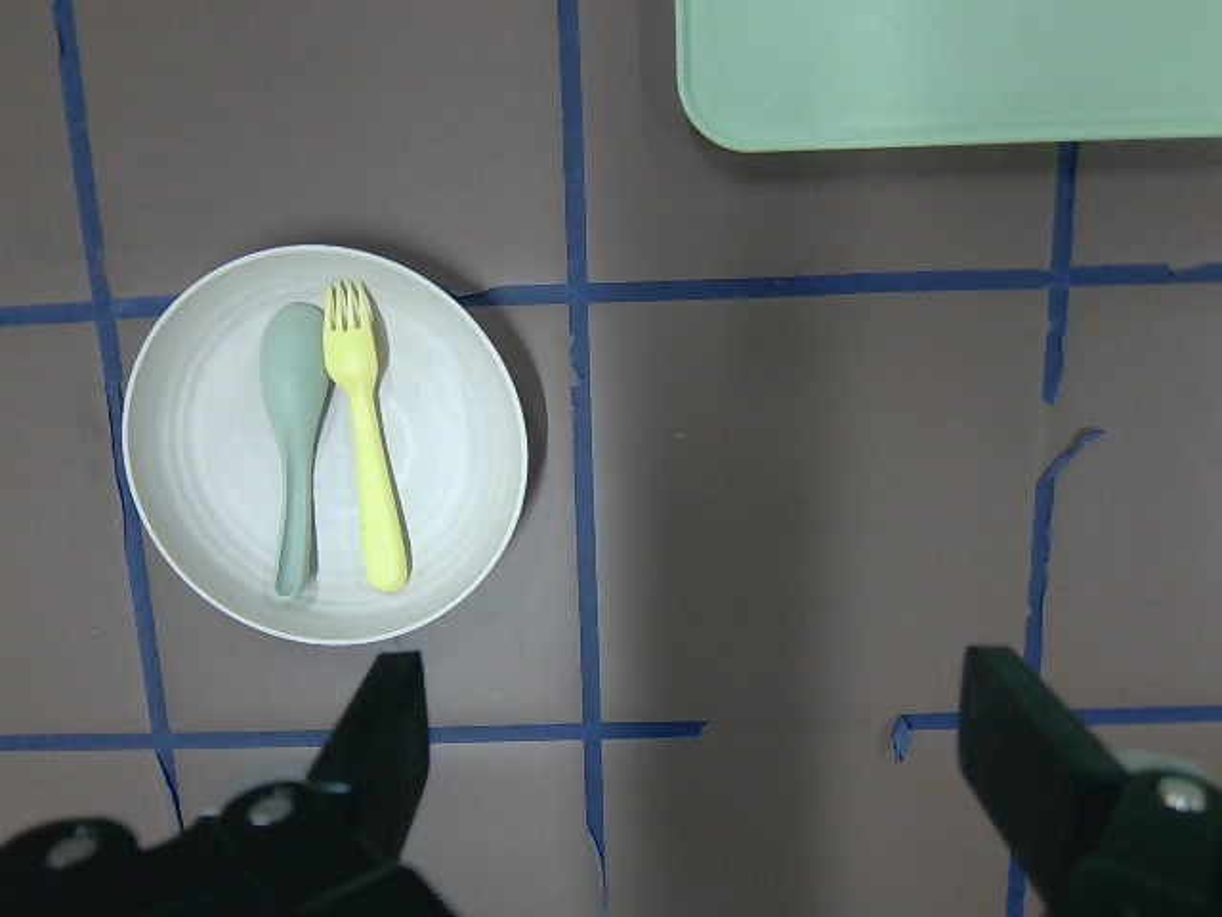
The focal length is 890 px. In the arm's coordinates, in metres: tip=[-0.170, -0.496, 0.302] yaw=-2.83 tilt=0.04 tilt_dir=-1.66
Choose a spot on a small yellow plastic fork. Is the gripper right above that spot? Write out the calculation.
Small yellow plastic fork: pixel (350, 352)
Going straight down, the gripper lands at: (653, 429)
Offset right in the picture ≈ -0.149 m
Offset up in the picture ≈ 0.043 m
Picture right, in the arm's axes = (cos(yaw), sin(yaw)) = (cos(-2.83), sin(-2.83)) = (-0.952, -0.307)
Picture up, in the arm's axes = (-sin(yaw), cos(yaw)) = (0.307, -0.952)
Move = offset right * picture right + offset up * picture up = -0.149 * (-0.952, -0.307) + 0.043 * (0.307, -0.952) = (0.155, 0.005) m
Target = tip + move = (-0.170, -0.496) + (0.155, 0.005) = (-0.015, -0.491) m
Length of the move = sqrt(0.155^2 + 0.005^2) = 0.155 m
Lined up (within 0.02 m)? 0.155 >= 0.02, so no
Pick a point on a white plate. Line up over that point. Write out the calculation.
White plate: pixel (201, 457)
Going straight down, the gripper lands at: (653, 429)
Offset right in the picture ≈ -0.235 m
Offset up in the picture ≈ -0.012 m
Picture right, in the arm's axes = (cos(yaw), sin(yaw)) = (cos(-2.83), sin(-2.83)) = (-0.952, -0.307)
Picture up, in the arm's axes = (-sin(yaw), cos(yaw)) = (0.307, -0.952)
Move = offset right * picture right + offset up * picture up = -0.235 * (-0.952, -0.307) + (-0.012) * (0.307, -0.952) = (0.220, 0.084) m
Target = tip + move = (-0.170, -0.496) + (0.220, 0.084) = (0.050, -0.412) m
Length of the move = sqrt(0.220^2 + 0.084^2) = 0.235 m
Lined up already (within 0.02 m)? 0.235 >= 0.02, so no
